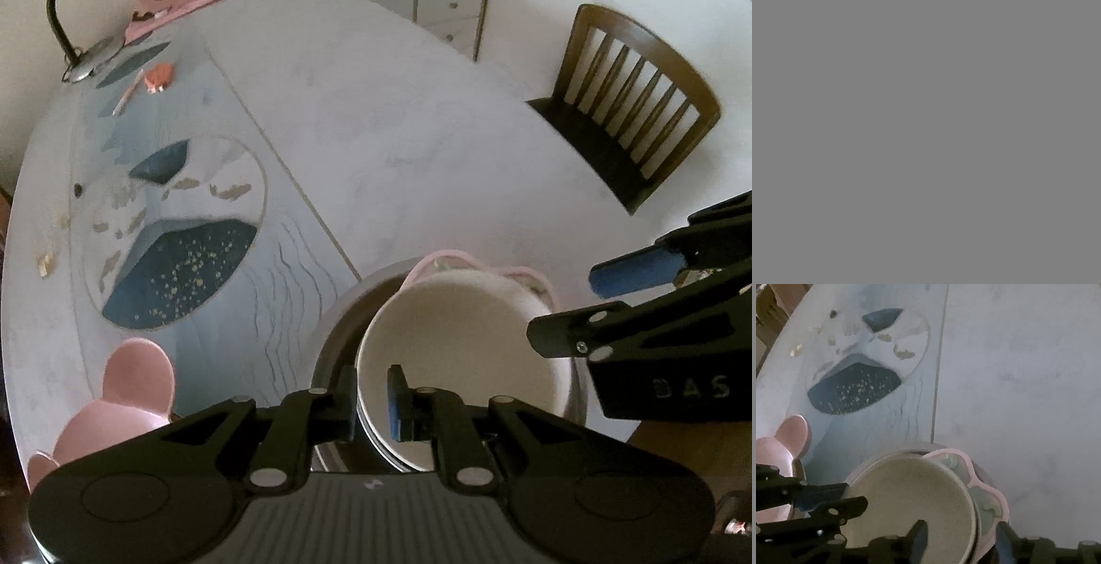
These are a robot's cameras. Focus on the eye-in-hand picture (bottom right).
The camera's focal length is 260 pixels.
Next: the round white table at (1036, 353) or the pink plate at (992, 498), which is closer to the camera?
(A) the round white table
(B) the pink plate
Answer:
(B)
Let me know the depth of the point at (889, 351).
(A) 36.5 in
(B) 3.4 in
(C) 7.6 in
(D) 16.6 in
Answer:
(D)
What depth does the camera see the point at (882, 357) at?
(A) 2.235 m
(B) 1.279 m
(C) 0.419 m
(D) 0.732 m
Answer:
(C)
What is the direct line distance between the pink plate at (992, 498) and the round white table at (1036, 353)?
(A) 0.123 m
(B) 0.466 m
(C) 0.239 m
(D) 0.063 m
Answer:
(C)
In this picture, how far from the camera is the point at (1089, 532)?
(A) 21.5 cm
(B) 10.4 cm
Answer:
(A)
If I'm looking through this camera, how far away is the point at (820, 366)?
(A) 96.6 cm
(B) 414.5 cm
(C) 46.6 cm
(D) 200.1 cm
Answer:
(C)
